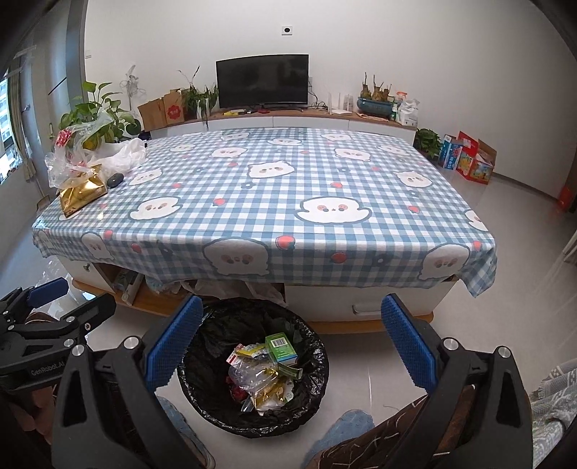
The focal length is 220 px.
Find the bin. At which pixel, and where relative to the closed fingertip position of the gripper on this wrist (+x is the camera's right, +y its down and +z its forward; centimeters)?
(252,414), offset (-9.9, 38.2, 25.7)

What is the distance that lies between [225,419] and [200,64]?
2179mm

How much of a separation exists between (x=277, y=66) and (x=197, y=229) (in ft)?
5.305

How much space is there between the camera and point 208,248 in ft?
1.028

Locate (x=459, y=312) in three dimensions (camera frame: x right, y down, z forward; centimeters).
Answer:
(65.9, 31.0, 66.8)

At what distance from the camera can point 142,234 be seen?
31.3 centimetres

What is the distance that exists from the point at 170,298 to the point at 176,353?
1.898ft

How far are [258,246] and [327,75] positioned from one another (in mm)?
1737

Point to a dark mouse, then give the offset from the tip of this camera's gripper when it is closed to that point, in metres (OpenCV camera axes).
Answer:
(115,179), offset (-0.490, -0.189, 0.319)

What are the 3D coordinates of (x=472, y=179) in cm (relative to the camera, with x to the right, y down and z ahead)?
(175.0, -54.1, 161.3)

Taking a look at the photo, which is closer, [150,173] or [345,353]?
[150,173]

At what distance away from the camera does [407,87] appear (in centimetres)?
141.6

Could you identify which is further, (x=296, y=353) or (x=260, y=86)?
(x=260, y=86)

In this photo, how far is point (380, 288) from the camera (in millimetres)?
430

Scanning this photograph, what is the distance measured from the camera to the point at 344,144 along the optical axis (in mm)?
622

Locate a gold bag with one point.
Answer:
(81, 192)

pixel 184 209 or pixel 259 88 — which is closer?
pixel 184 209

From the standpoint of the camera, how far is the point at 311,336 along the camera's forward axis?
0.397 metres

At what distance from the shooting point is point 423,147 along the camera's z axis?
5.141 ft

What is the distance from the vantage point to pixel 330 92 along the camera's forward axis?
153.0cm
